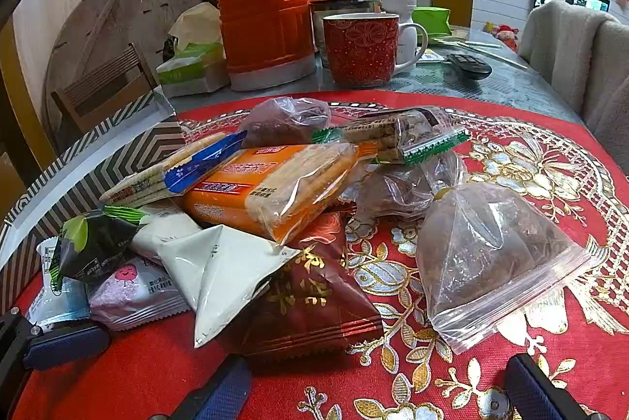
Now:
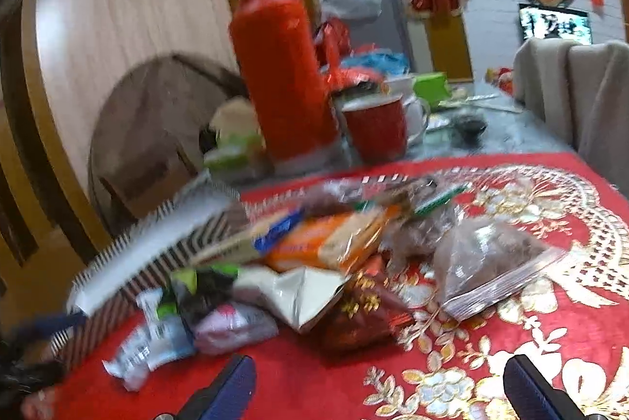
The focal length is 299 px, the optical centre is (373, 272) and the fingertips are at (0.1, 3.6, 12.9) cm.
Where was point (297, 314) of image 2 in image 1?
[202, 301]
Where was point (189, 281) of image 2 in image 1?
[77, 233]
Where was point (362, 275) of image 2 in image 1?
[308, 248]
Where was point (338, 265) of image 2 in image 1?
[272, 226]
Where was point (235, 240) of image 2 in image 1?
[151, 170]
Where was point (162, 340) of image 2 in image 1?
[59, 301]
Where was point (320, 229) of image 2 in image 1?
[260, 162]
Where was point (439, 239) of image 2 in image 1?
[429, 200]
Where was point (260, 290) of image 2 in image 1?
[159, 254]
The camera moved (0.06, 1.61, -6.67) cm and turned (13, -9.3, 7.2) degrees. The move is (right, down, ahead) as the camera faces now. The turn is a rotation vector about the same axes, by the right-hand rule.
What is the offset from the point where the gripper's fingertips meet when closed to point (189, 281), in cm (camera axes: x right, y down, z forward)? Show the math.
Match in image 1: (77, 233)
Lens distortion: large, but it has little effect on this depth
Corrected for the turn = (77, 233) rotated by (-13, 9.3, -7.2) degrees = (160, 332)
Disparity in y = 332 - 281 = 51 px
Pixels from centre = 332 - 272 = 60 px
Depth = (focal length * move down - pixels from centre * move ahead) / disparity = (299 * 1.61 - 60 * (-6.67)) / 51 = (481.39 - (-400.2)) / 51 = 881.59 / 51 = 17.3 cm
Right of the camera ≈ -12.4 cm
Down from the camera ≈ 0.6 cm
From the fingertips = (right, down, depth) - fingertips = (-12.4, 0.6, 17.3) - (0.1, 3.6, 12.9) = (-12.5, -3.0, 4.4) cm
Between the fingers? no
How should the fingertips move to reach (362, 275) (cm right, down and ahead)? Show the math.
Match in image 1: (308, 248)
Lens distortion: small
Corrected for the turn = (308, 248) rotated by (-13, 9.3, -7.2) degrees = (359, 321)
Disparity in y = 321 - 275 = 46 px
Pixels from centre = 321 - 272 = 49 px
Depth = (focal length * move down - pixels from centre * move ahead) / disparity = (299 * 1.61 - 49 * (-6.67)) / 46 = (481.39 - (-326.83)) / 46 = 808.22 / 46 = 17.6 cm
Right of the camera = (x - centre x) * depth / focal length = (362 - 373) * 17.6 / 299 = -0.6 cm
Down from the camera = (y - centre y) * depth / focal length = (275 - 272) * 17.6 / 299 = 0.2 cm
From the fingertips = (right, down, depth) - fingertips = (-0.6, 0.2, 17.6) - (0.1, 3.6, 12.9) = (-0.7, -3.4, 4.7) cm
Between the fingers? no
